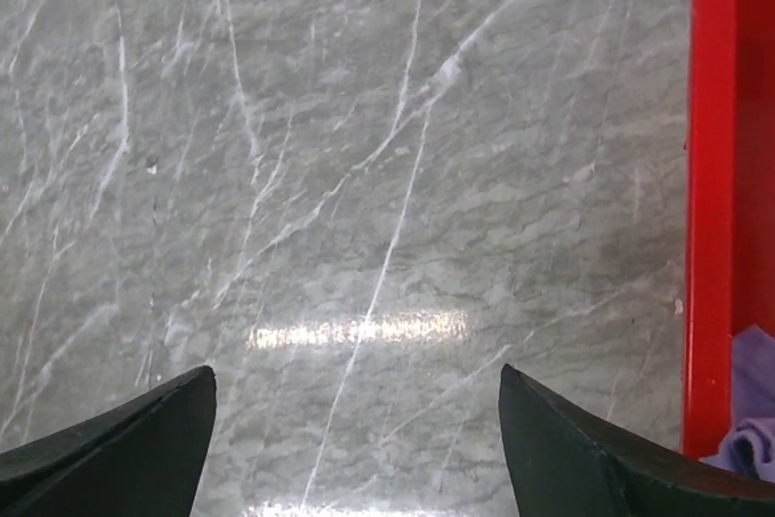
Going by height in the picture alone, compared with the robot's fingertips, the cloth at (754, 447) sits lower.
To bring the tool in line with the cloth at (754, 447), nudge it right.
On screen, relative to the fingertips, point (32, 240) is higher.
